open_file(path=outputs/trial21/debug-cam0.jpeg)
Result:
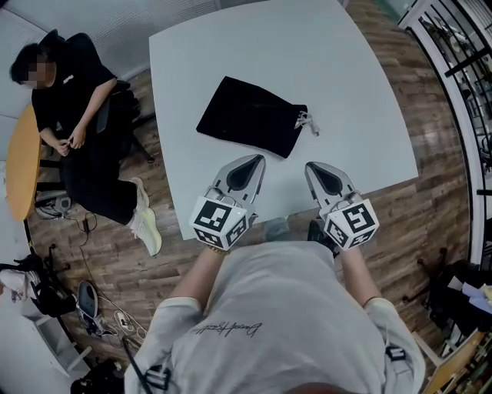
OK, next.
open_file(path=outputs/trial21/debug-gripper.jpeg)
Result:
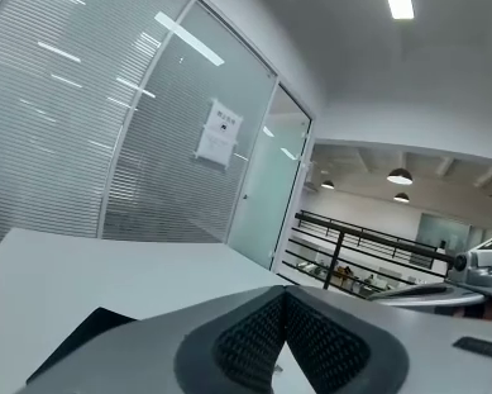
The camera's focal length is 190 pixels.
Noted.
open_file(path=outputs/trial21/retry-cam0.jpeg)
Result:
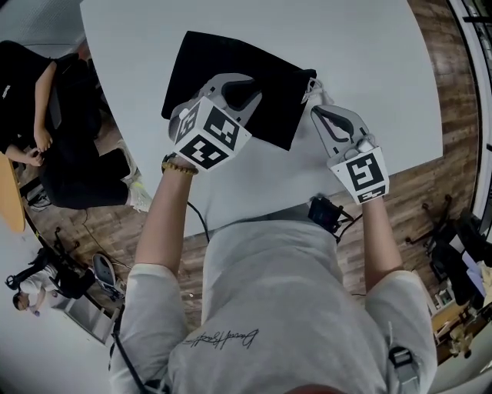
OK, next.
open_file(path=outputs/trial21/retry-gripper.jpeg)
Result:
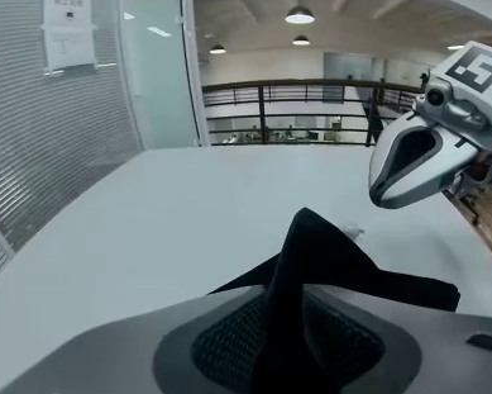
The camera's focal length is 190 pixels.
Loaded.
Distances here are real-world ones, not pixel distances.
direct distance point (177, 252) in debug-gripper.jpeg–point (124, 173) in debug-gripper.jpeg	0.67 meters
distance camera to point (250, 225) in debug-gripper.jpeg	2.10 meters
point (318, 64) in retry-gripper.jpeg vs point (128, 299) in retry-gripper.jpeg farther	point (318, 64) in retry-gripper.jpeg
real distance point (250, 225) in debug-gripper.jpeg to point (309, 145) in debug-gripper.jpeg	1.35 meters
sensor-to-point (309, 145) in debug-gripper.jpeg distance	2.44 meters
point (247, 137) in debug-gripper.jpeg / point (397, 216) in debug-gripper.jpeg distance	5.03 meters
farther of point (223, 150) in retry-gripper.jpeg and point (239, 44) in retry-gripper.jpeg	point (239, 44) in retry-gripper.jpeg
